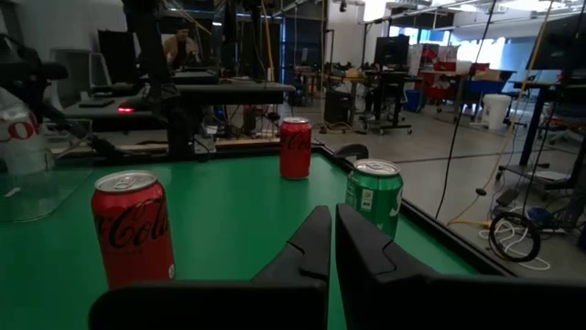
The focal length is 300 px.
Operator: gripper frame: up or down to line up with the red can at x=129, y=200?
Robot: down
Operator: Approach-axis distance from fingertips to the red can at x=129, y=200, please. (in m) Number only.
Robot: 0.14
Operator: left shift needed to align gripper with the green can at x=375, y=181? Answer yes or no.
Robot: No.
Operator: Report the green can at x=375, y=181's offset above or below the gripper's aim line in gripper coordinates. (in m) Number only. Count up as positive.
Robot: -0.08
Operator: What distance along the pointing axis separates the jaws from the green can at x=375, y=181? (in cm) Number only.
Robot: 21
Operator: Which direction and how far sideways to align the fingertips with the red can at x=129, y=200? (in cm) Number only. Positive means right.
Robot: -16
